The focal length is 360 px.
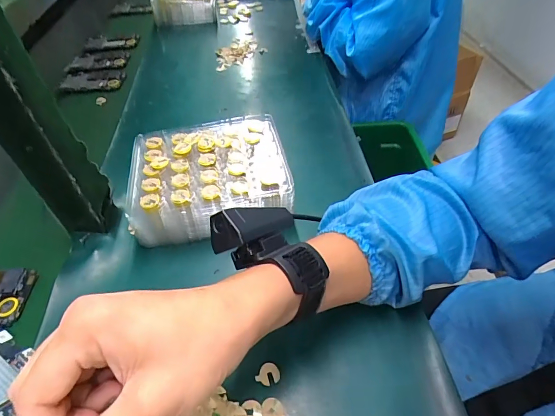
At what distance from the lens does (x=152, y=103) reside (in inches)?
22.55

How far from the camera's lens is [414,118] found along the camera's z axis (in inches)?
30.00

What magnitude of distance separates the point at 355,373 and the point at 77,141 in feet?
1.082

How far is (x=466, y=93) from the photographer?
1.280 m

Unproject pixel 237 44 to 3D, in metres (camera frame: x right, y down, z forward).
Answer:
(-0.085, -0.342, 0.745)

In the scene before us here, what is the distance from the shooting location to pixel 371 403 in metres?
0.284

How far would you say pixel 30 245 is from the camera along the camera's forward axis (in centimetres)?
51.1

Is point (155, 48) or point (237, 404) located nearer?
point (237, 404)

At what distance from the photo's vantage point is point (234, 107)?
577mm

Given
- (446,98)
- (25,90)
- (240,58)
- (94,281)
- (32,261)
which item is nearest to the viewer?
(25,90)

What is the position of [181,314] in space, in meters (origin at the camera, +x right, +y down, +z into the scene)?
(-0.054, 0.060, 0.199)

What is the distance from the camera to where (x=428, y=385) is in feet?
0.938

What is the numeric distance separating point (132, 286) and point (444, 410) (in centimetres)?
29.6

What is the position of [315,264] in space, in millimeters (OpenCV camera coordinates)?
(26, 39, 251)

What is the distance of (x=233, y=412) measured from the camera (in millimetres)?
278

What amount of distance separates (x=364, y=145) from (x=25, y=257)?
0.652 metres

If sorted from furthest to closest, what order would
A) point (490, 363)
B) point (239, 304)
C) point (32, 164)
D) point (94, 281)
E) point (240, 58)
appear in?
1. point (240, 58)
2. point (490, 363)
3. point (94, 281)
4. point (32, 164)
5. point (239, 304)

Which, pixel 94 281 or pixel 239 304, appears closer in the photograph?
pixel 239 304

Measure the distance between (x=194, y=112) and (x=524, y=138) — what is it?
43.9 centimetres

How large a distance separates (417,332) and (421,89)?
541 millimetres

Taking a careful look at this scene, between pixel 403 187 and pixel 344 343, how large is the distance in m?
0.150

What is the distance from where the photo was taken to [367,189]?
0.353 metres

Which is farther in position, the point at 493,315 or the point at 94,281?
the point at 493,315
